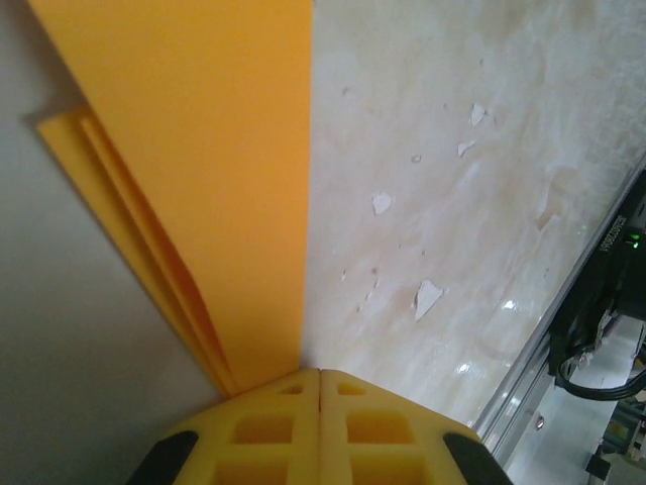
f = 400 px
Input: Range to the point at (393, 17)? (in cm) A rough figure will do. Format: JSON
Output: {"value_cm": 8}
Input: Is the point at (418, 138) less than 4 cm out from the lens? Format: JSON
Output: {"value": false}
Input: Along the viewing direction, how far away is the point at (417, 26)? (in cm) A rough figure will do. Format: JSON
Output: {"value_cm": 9}
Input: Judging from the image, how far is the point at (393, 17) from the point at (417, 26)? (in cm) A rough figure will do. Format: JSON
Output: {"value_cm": 1}
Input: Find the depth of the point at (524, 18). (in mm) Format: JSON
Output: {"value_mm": 122}
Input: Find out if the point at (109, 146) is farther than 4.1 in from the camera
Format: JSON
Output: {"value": false}
